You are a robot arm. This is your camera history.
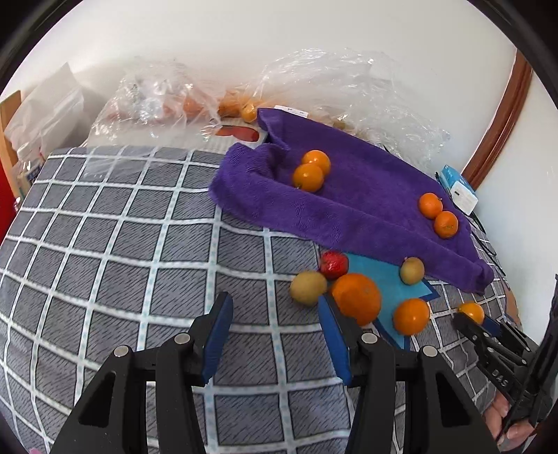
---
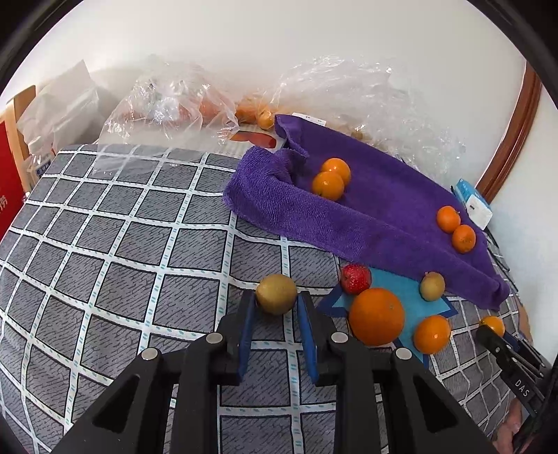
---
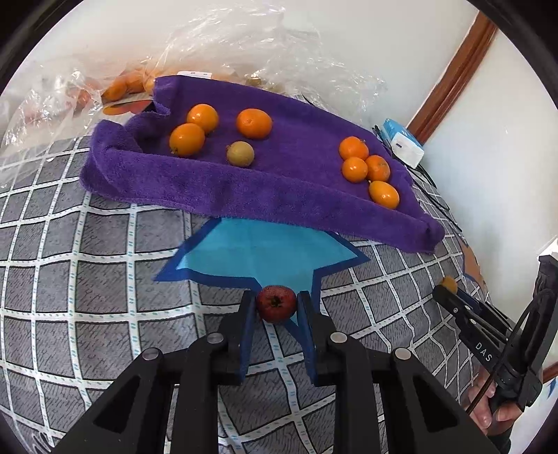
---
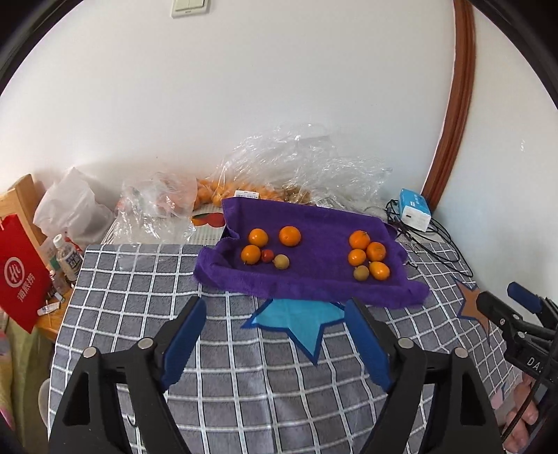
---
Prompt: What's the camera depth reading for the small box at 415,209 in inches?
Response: 19.4 inches

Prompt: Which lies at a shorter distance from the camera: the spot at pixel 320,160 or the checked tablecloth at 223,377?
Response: the checked tablecloth at 223,377

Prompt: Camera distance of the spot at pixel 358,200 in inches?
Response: 21.2 inches

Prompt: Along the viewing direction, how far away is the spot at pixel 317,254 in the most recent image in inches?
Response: 15.4 inches

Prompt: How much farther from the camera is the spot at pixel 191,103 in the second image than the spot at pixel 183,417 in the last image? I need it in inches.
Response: 2.0 inches

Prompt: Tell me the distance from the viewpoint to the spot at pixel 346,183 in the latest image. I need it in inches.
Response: 20.4 inches

